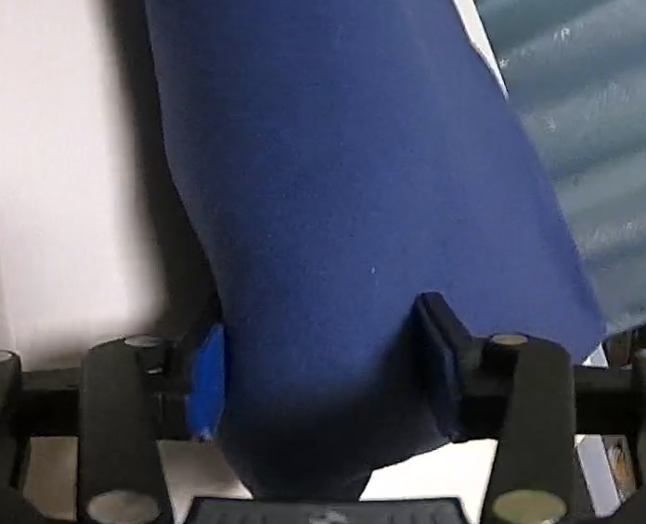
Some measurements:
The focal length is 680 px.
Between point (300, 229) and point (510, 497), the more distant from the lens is point (300, 229).
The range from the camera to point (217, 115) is 12.4cm.
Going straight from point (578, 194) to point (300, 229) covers 100.7cm.
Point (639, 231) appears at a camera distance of 94.9cm.
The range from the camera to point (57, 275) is 13.1cm.
